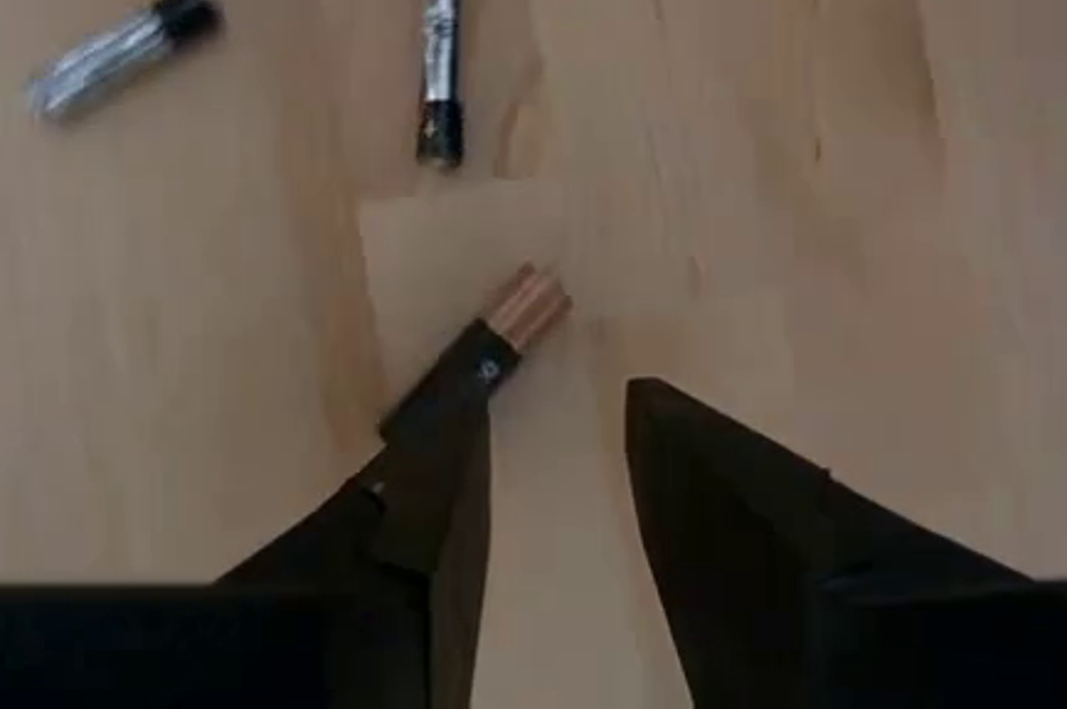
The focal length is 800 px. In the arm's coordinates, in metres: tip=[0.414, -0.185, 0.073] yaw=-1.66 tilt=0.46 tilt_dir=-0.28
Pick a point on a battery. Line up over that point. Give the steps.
Battery: pixel (476, 355)
Spot straight below the gripper: (503, 390)
Offset right in the picture ≈ -0.007 m
Offset up in the picture ≈ 0.007 m
Picture right, in the arm's axes = (cos(yaw), sin(yaw)) = (cos(-1.66), sin(-1.66)) = (-0.089, -0.996)
Picture up, in the arm's axes = (-sin(yaw), cos(yaw)) = (0.996, -0.089)
Move = offset right × picture right + offset up × picture up = -0.007 × (-0.089, -0.996) + 0.007 × (0.996, -0.089) = (0.008, 0.006) m
Target = tip + move = (0.414, -0.185) + (0.008, 0.006) = (0.422, -0.179) m
Length of the move = √(0.008² + 0.006²) = 0.010 m
Lined up already (within 0.02 m)? 0.010 < 0.02, so yes
